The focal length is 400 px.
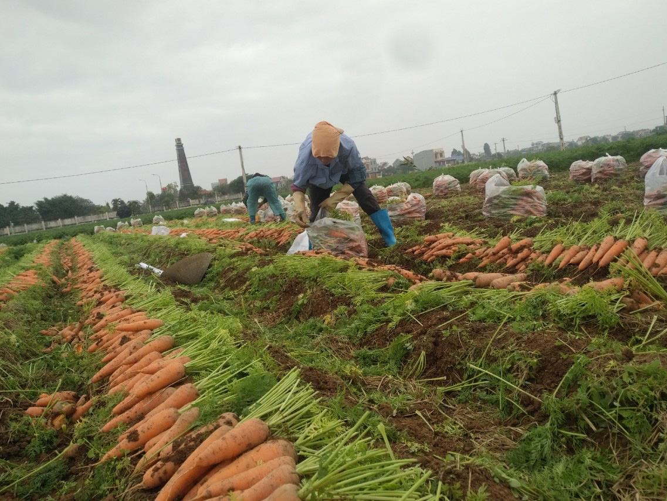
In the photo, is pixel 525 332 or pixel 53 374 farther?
pixel 53 374

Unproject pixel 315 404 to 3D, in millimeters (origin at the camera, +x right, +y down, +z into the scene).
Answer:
(-93, 832, 2177)

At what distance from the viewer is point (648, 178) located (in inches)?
236

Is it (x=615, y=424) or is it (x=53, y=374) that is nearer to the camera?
(x=615, y=424)

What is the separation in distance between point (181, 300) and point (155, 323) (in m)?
1.36

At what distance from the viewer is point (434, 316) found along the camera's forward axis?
319 cm

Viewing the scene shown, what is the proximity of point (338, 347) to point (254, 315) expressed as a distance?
5.43ft

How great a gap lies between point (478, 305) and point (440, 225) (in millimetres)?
4508

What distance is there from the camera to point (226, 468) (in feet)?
5.99

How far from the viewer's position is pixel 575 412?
2.01 m

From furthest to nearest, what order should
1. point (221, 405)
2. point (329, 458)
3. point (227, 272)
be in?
1. point (227, 272)
2. point (221, 405)
3. point (329, 458)

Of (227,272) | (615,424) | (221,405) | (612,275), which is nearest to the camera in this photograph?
(615,424)

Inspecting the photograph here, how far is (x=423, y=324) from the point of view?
10.3ft

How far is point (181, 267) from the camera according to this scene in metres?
6.67

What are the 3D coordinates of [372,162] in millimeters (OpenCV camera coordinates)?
(6206, -13672, 62788)

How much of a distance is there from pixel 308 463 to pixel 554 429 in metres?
1.27

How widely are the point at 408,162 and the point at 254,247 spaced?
19.0 meters

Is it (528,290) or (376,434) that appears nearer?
(376,434)

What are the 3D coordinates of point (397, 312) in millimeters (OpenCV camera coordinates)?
(544, 526, 3389)

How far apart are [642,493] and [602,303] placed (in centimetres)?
137

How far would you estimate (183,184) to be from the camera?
78622 millimetres

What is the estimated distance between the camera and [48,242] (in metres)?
25.4

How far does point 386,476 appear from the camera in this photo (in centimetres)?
153
